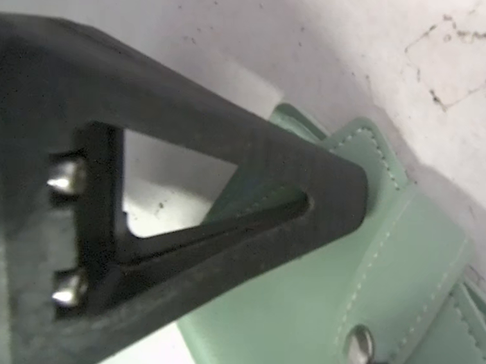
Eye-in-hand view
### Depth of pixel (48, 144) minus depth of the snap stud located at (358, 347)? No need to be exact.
-22 millimetres.

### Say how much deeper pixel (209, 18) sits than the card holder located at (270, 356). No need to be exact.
21 millimetres.

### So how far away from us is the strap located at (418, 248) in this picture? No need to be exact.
102 millimetres.

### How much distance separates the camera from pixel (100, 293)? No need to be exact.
101 millimetres.

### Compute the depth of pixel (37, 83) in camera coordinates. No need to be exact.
82 millimetres.

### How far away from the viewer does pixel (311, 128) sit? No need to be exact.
125 millimetres.

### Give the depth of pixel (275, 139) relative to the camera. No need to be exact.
95 millimetres.

